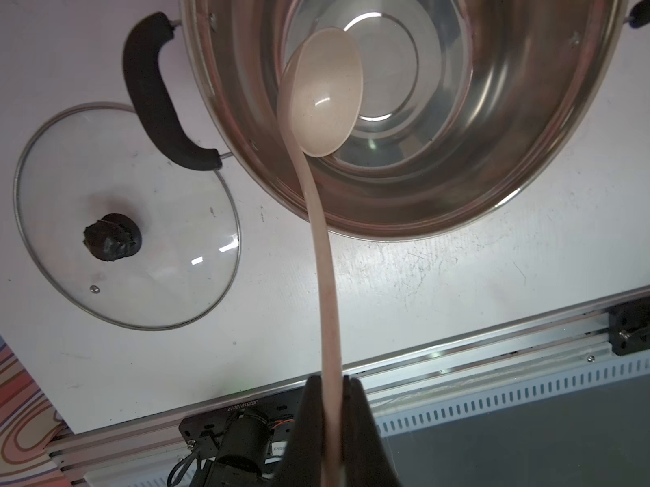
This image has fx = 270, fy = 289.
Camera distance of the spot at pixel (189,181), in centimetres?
About 30.8 cm from the camera.
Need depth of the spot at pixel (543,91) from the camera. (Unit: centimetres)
20.0 cm from the camera.
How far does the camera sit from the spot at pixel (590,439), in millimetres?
I'd say 403 mm.
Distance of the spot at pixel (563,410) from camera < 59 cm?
Yes
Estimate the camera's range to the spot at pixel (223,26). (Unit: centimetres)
Roughly 18.6 cm.
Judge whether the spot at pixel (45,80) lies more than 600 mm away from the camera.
No
